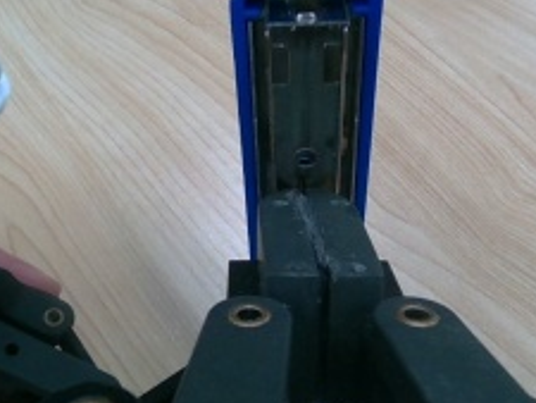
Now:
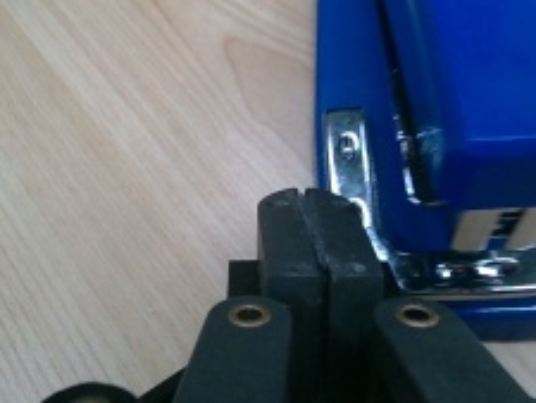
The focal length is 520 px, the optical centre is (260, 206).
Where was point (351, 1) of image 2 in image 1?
out of view
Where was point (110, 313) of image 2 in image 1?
out of view
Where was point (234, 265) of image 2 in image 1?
on the gripper
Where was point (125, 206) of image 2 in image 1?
out of view
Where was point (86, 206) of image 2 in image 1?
out of view
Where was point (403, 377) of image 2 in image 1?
on the gripper
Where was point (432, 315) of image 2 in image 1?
on the gripper
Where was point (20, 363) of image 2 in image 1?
out of view
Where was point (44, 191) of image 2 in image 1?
out of view
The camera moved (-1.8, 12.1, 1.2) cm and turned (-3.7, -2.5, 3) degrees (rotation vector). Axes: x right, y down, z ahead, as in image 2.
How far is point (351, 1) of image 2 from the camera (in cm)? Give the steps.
In image 1: out of view, so can't triangulate
Depth by eye ≈ 14.5 cm
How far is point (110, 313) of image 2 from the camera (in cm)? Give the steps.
In image 1: out of view, so can't triangulate
Depth by eye ≈ 12.0 cm
